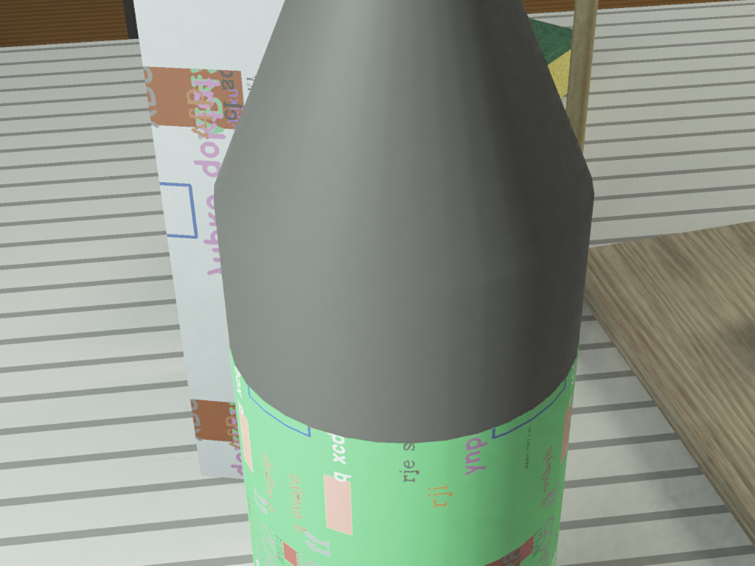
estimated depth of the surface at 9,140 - 64.7 cm
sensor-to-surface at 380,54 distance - 19.6 cm
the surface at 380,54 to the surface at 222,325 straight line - 20.5 cm
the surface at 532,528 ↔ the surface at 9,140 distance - 47.6 cm
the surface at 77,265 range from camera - 54.5 cm
